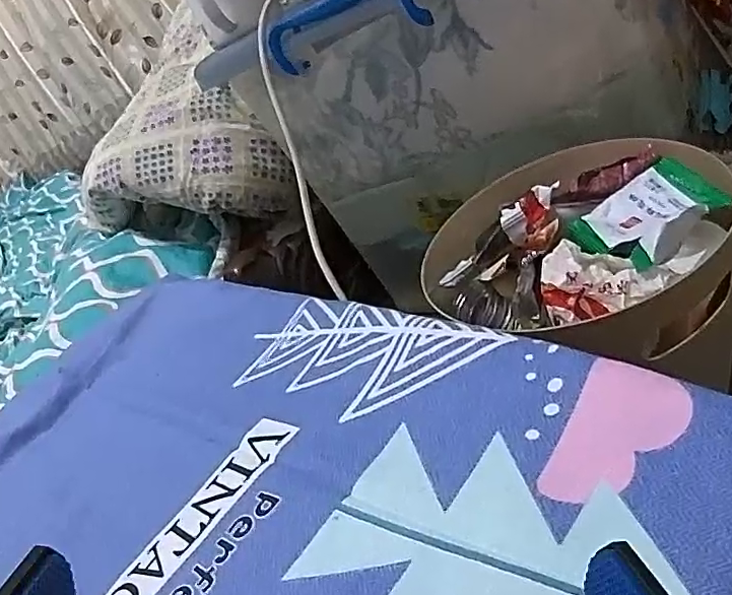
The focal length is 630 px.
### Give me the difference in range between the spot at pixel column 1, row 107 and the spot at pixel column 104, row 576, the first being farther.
166.9 cm

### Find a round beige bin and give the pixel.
column 683, row 332

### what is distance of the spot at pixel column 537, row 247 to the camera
35.3 cm

